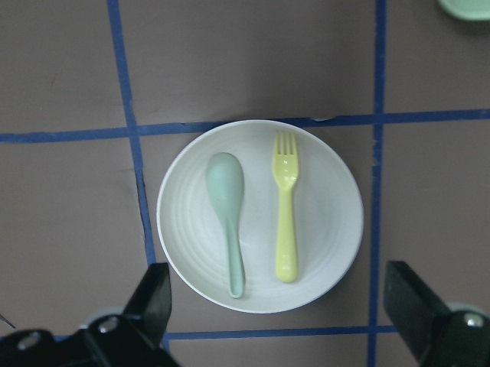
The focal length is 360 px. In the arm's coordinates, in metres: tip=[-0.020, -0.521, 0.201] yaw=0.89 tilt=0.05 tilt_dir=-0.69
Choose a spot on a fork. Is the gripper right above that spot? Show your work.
Fork: pixel (285, 157)
Going straight down, the gripper lands at: (267, 167)
Offset right in the image ≈ 0.018 m
Offset up in the image ≈ 0.012 m
Image right, in the arm's axes = (cos(yaw), sin(yaw)) = (cos(0.89), sin(0.89)) = (0.629, 0.777)
Image up, in the arm's axes = (-sin(yaw), cos(yaw)) = (-0.777, 0.629)
Move = offset right × image right + offset up × image up = 0.018 × (0.629, 0.777) + 0.012 × (-0.777, 0.629) = (0.002, 0.022) m
Goal = tip + move = (-0.020, -0.521) + (0.002, 0.022) = (-0.018, -0.499) m
Distance to move = √(0.002² + 0.022²) = 0.022 m
Lined up (within 0.02 m)? 0.022 ≥ 0.02, so no
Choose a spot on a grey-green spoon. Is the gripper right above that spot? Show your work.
Grey-green spoon: pixel (223, 173)
Going straight down, the gripper lands at: (267, 167)
Offset right in the image ≈ -0.042 m
Offset up in the image ≈ -0.003 m
Image right, in the arm's axes = (cos(yaw), sin(yaw)) = (cos(0.89), sin(0.89)) = (0.629, 0.777)
Image up, in the arm's axes = (-sin(yaw), cos(yaw)) = (-0.777, 0.629)
Move = offset right × image right + offset up × image up = -0.042 × (0.629, 0.777) + (-0.003) × (-0.777, 0.629) = (-0.024, -0.035) m
Goal = tip + move = (-0.020, -0.521) + (-0.024, -0.035) = (-0.044, -0.556) m
Distance to move = √((-0.024)² + (-0.035)²) = 0.042 m
Lined up (within 0.02 m)? 0.042 ≥ 0.02, so no
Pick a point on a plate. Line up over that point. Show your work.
Plate: pixel (327, 196)
Going straight down, the gripper lands at: (267, 167)
Offset right in the image ≈ 0.061 m
Offset up in the image ≈ -0.033 m
Image right, in the arm's axes = (cos(yaw), sin(yaw)) = (cos(0.89), sin(0.89)) = (0.629, 0.777)
Image up, in the arm's axes = (-sin(yaw), cos(yaw)) = (-0.777, 0.629)
Move = offset right × image right + offset up × image up = 0.061 × (0.629, 0.777) + (-0.033) × (-0.777, 0.629) = (0.064, 0.027) m
Goal = tip + move = (-0.020, -0.521) + (0.064, 0.027) = (0.044, -0.494) m
Distance to move = √(0.064² + 0.027²) = 0.069 m
Lined up before the move (within 0.02 m)? 0.069 ≥ 0.02, so no
